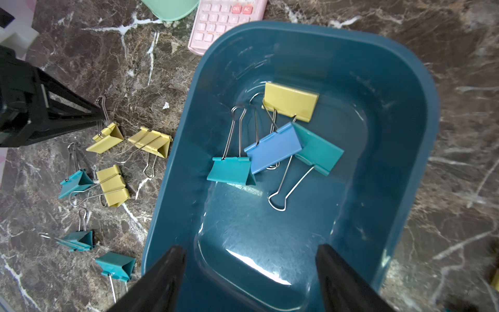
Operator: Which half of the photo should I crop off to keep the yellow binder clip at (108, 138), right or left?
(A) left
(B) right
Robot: B
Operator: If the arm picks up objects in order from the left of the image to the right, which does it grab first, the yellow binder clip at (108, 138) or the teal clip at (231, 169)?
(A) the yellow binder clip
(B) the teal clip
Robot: A
